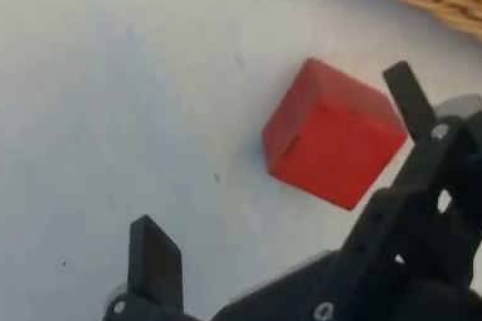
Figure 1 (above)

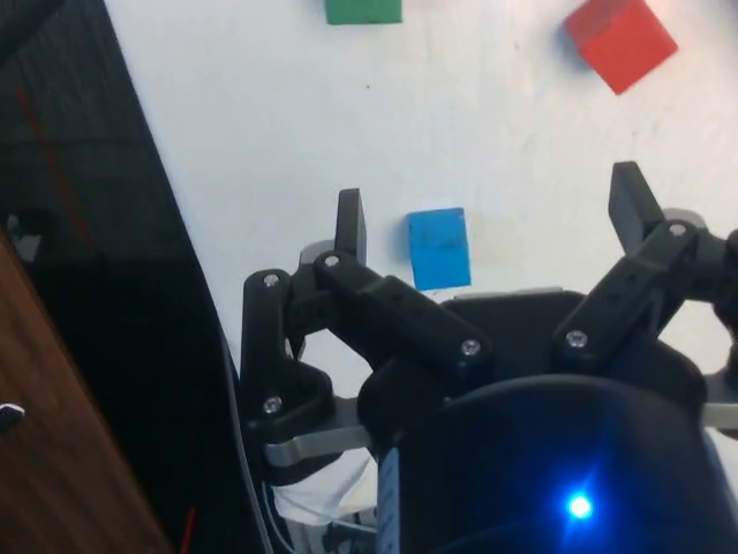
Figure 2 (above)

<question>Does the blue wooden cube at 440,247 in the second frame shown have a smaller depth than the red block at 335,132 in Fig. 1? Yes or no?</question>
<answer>no</answer>
